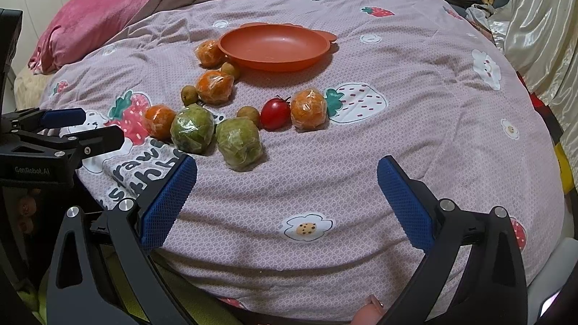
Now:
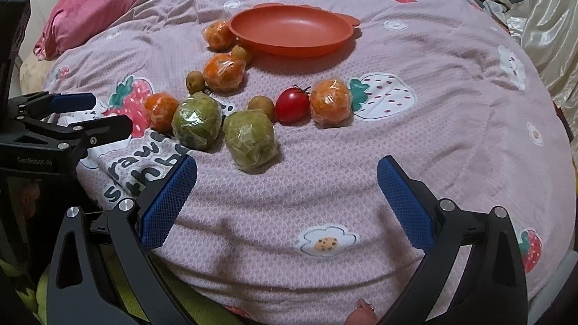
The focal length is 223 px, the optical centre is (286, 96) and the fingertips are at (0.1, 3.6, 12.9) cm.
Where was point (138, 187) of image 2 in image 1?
[141, 186]
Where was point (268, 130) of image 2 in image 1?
[254, 134]
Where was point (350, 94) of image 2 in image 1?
[325, 102]
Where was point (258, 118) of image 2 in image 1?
[245, 124]
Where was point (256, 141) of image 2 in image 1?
[244, 143]
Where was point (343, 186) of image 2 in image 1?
[319, 179]
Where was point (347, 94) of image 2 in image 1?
[322, 101]
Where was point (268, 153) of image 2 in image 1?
[254, 153]
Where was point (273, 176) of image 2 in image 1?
[259, 172]
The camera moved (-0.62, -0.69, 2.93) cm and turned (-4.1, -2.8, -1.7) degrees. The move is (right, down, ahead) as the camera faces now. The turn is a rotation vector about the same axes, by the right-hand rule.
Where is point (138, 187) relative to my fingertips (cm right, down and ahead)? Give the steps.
Match in image 1: (141, 186)
Lens distortion: significant, but it mostly cancels in the depth
Corrected for the turn = (141, 186) rotated by (4.1, 2.8, 1.7) degrees = (157, 162)
Disparity in y = 162 - 187 = -25 px
Pixels from centre = 162 - 96 = 66 px
Depth = (focal length · move down - pixels from centre · move ahead) / disparity = (223 · (-0.69) - 66 · 2.93) / (-25) = (-153.87 - 193.38) / (-25) = -347.25 / (-25) = 13.9 cm
Right of the camera ≈ -11.9 cm
Down from the camera ≈ 7.4 cm
From the fingertips = (right, down, depth) - fingertips = (-11.9, 7.4, 13.9) - (0.1, 3.6, 12.9) = (-12.0, 3.8, 1.0) cm
If I closed now, would that point be between the fingertips? no
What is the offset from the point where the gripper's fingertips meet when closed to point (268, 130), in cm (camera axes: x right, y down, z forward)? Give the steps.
Match in image 1: (254, 134)
Lens distortion: small
Corrected for the turn = (254, 134) rotated by (4.1, 2.8, 1.7) degrees = (264, 117)
Disparity in y = 117 - 130 = -13 px
Pixels from centre = 117 - 96 = 21 px
Depth = (focal length · move down - pixels from centre · move ahead) / disparity = (223 · (-0.69) - 21 · 2.93) / (-13) = (-153.87 - 61.53) / (-13) = -215.4 / (-13) = 16.6 cm
Right of the camera = (x - centre x) · depth / focal length = (268 - 286) · 16.6 / 223 = -1.3 cm
Down from the camera = (y - centre y) · depth / focal length = (130 - 96) · 16.6 / 223 = 2.5 cm
From the fingertips = (right, down, depth) - fingertips = (-1.3, 2.5, 16.6) - (0.1, 3.6, 12.9) = (-1.4, -1.1, 3.7) cm
If I closed now, would that point be between the fingertips? no
